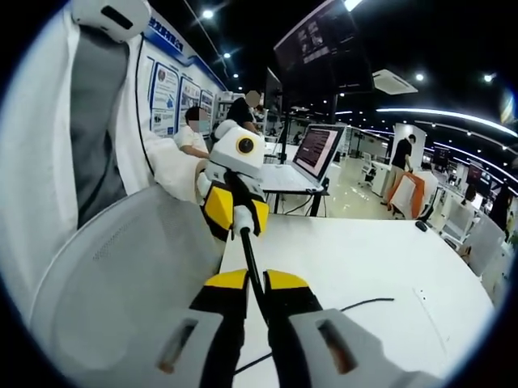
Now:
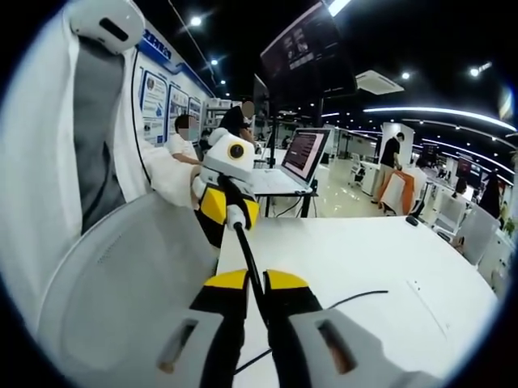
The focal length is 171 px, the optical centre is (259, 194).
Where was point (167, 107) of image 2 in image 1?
[178, 98]
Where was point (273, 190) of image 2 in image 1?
[283, 187]
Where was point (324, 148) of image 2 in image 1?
[338, 145]
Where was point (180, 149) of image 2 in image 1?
[190, 142]
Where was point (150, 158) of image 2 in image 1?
[154, 150]
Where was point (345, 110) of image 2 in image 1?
[358, 108]
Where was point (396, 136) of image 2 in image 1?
[408, 137]
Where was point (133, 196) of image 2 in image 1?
[135, 189]
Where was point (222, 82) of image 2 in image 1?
[235, 75]
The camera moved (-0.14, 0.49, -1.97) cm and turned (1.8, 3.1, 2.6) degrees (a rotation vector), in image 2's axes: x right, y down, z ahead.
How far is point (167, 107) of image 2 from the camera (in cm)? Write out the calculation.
Match in image 1: (178, 98)
Lens distortion: too large to triangulate
Depth ≈ 202.8 cm
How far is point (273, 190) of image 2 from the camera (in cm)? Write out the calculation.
Match in image 1: (283, 187)
Lens distortion: small
Corrected for the turn = (283, 187) rotated by (-1.8, -3.1, -2.6) degrees = (273, 192)
Shift in y = 192 - 190 = 2 px, too small to triangulate
Depth ≈ 61.2 cm
